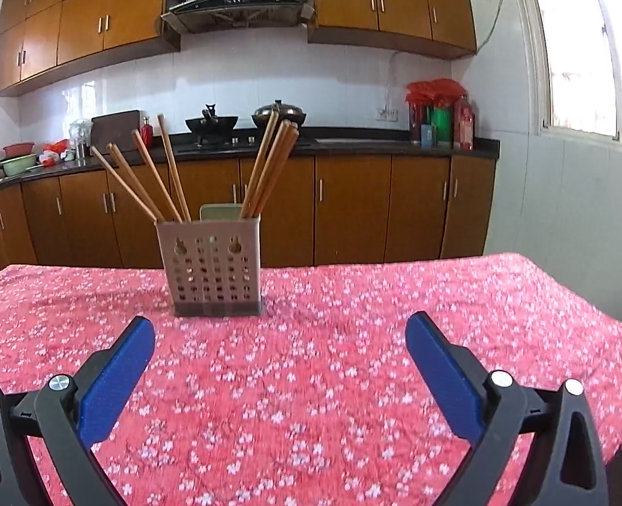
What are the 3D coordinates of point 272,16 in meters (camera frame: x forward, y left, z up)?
(1.463, 0.203, 1.473)

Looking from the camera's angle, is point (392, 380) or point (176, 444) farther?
point (392, 380)

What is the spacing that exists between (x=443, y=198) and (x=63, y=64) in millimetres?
2618

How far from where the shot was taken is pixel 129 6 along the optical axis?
1129mm

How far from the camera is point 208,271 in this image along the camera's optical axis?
38.2 centimetres

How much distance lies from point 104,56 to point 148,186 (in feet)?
3.447

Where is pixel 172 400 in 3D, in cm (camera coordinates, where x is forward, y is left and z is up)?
(26.3, 13.8, -15.6)

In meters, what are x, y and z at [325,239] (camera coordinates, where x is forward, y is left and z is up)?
(1.688, -0.082, 0.076)

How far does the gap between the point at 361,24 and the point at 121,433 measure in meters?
1.999

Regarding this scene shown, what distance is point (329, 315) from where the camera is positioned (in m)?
0.429

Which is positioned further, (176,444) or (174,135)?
(174,135)

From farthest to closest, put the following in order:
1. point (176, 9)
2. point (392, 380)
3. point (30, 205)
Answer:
1. point (30, 205)
2. point (176, 9)
3. point (392, 380)

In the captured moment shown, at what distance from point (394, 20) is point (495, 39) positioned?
2.272ft

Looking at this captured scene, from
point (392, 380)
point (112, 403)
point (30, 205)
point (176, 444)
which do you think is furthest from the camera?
point (30, 205)

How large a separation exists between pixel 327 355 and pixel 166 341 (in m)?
0.205

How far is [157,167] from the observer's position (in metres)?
1.408

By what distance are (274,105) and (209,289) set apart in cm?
144.7

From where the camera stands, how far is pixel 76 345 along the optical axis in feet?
0.998

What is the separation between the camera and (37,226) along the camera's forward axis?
1399 millimetres

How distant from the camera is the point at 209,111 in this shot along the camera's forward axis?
1.458 metres

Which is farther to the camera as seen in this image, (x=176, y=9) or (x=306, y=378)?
(x=176, y=9)

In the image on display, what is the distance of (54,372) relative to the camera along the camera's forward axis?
0.250 meters

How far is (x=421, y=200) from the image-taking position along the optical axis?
1.664m
